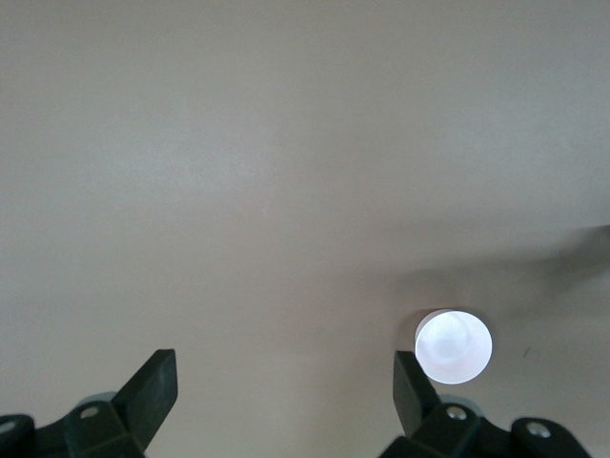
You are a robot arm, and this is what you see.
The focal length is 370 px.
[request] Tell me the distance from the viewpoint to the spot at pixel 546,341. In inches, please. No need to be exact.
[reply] About 24 inches
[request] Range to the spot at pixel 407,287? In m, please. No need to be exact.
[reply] About 0.61 metres
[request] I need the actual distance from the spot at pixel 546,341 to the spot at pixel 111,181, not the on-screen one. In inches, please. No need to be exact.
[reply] About 30 inches
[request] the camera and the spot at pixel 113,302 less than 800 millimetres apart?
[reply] Yep
